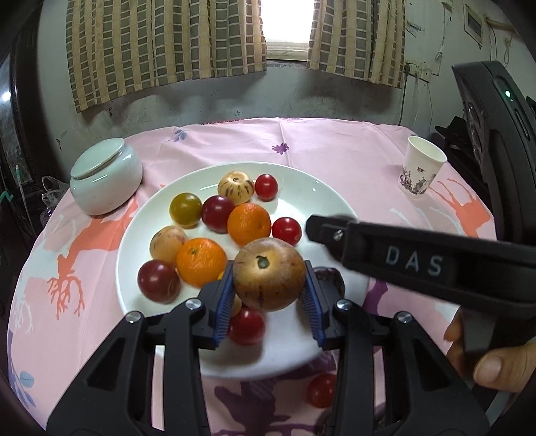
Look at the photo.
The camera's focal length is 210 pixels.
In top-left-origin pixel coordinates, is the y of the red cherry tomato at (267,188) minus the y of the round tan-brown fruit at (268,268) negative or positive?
Negative
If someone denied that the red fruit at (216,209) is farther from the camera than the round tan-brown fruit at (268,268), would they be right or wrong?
Wrong
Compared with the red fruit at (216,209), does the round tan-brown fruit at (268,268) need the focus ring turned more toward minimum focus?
Yes
